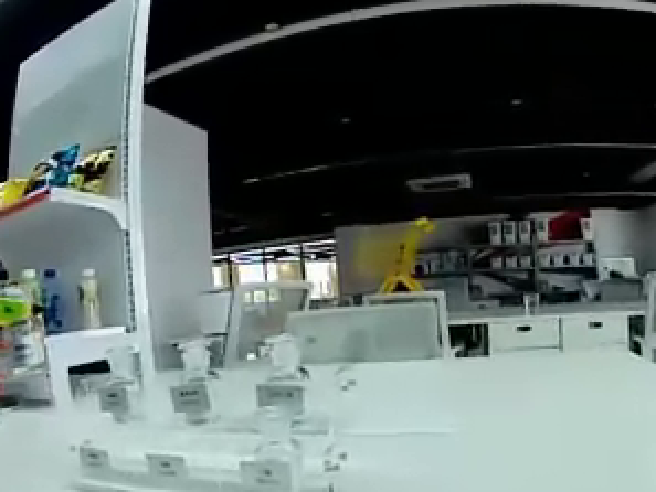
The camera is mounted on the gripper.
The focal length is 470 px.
pixel (177, 484) depth estimate: 0.4 m
deeper object, pixel (652, 464) vs the tall white shelf at (89, 76): the tall white shelf at (89, 76)
pixel (239, 47) camera range: 3.0 m
viewer distance to pixel (177, 259): 3.5 m
